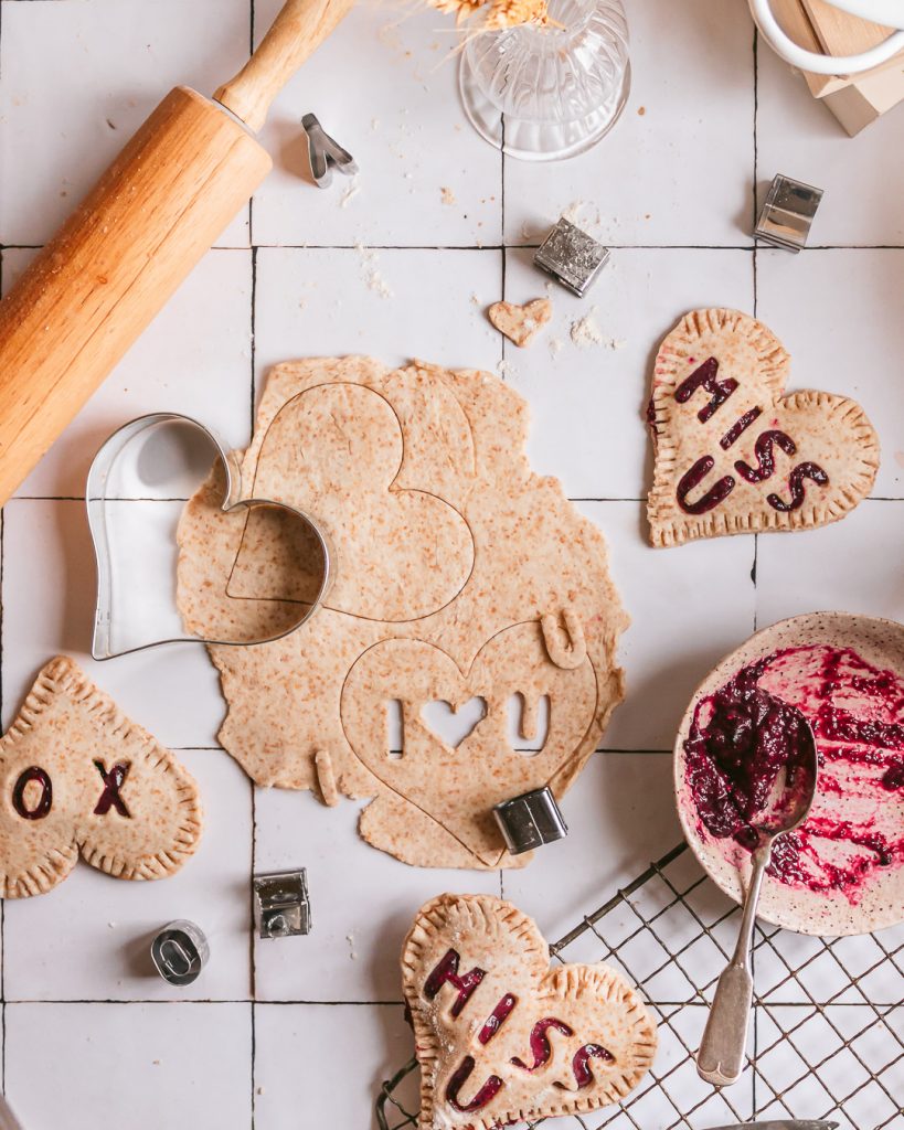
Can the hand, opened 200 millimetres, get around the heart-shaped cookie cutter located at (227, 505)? yes
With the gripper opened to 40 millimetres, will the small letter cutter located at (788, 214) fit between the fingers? yes
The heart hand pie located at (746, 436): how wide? 94 millimetres
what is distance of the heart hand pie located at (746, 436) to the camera 612 millimetres
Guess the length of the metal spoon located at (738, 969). 139 millimetres
